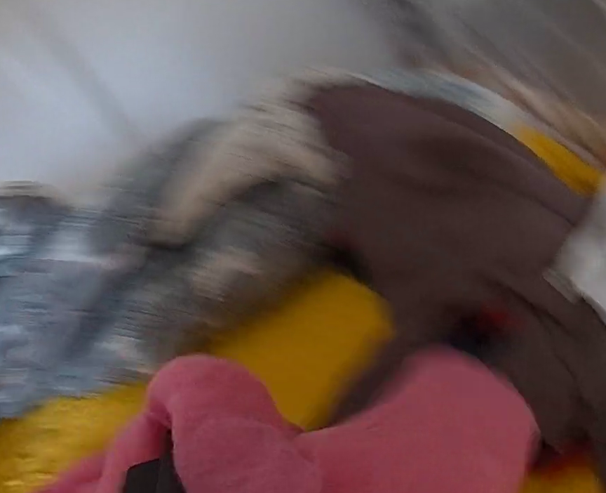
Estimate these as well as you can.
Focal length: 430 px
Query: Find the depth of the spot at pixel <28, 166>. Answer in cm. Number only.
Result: 106.6
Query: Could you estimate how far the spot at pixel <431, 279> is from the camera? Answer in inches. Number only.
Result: 16.1
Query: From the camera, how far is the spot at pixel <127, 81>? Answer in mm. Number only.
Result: 1064
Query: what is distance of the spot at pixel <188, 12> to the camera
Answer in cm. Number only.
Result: 102.6
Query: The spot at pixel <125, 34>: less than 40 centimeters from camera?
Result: No.
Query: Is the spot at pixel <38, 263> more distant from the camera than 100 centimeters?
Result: No.
